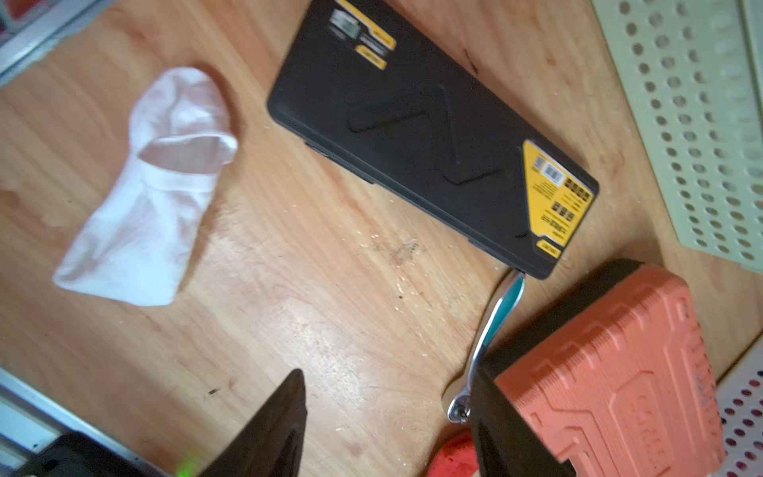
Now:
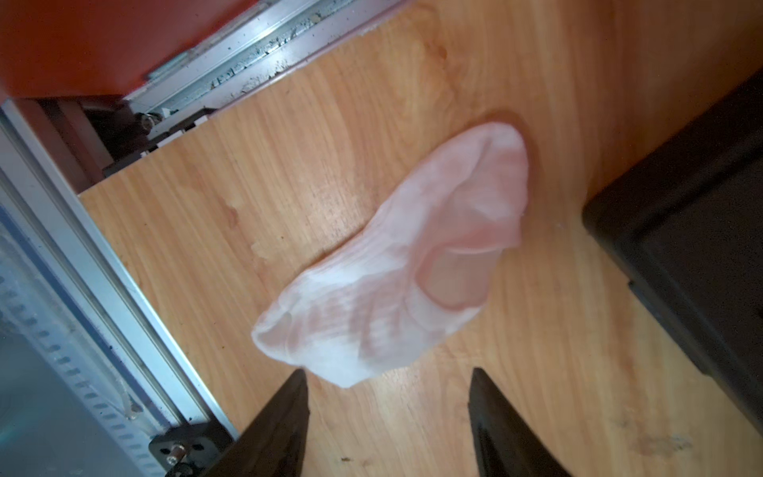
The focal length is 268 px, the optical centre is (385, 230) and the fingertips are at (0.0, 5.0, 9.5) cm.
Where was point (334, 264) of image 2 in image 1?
[112, 197]
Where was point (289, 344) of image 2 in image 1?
[91, 272]
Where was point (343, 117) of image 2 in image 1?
[86, 92]
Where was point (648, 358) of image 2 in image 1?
[362, 195]
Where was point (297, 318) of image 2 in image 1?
[95, 254]
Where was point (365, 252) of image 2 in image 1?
[131, 175]
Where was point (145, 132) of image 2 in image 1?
out of view
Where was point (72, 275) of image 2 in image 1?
out of view
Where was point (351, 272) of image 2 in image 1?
[129, 197]
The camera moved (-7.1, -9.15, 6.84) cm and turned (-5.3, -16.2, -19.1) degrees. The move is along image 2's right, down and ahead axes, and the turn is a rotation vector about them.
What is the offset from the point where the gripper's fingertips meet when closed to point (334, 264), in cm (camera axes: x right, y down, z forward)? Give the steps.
Match in image 1: (112, 197)
Lens distortion: small
Without the rotation = (112, 197) rotated by (5.3, 16.2, 19.1) degrees = (252, 118)
Parallax in y = 118 - 264 = -146 px
Pixels from centre = 118 - 230 = -112 px
Depth = (focal length * move down - pixels from centre * move ahead) / parallax = (268 * (-9.15) - (-112) * 6.84) / (-146) = (-2452.2 - (-766.08)) / (-146) = -1686.12 / (-146) = 11.5 cm
Right of the camera = (x - centre x) * depth / focal length = (334 - 385) * 11.5 / 268 = -2.2 cm
Down from the camera = (y - centre y) * depth / focal length = (264 - 230) * 11.5 / 268 = 1.5 cm
From the fingertips = (right, down, depth) - fingertips = (-2.2, 1.5, 11.5) - (0.0, 5.0, 9.5) = (-2.2, -3.5, 2.0) cm
Would closing now pinch that exact spot? no
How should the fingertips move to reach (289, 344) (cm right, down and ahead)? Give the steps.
Match in image 1: (91, 272)
Lens distortion: small
Without the rotation = (91, 272) rotated by (5.3, 16.2, 19.1) degrees = (225, 174)
Parallax in y = 174 - 344 = -170 px
Pixels from centre = 174 - 230 = -56 px
Depth = (focal length * move down - pixels from centre * move ahead) / parallax = (268 * (-9.15) - (-56) * 6.84) / (-170) = (-2452.2 - (-383.04)) / (-170) = -2069.16 / (-170) = 12.2 cm
Right of the camera: about -4.4 cm
Down from the camera: about 4.9 cm
From the fingertips = (right, down, depth) - fingertips = (-4.4, 4.9, 12.2) - (0.0, 5.0, 9.5) = (-4.4, -0.1, 2.7) cm
Would closing now pinch that exact spot? no
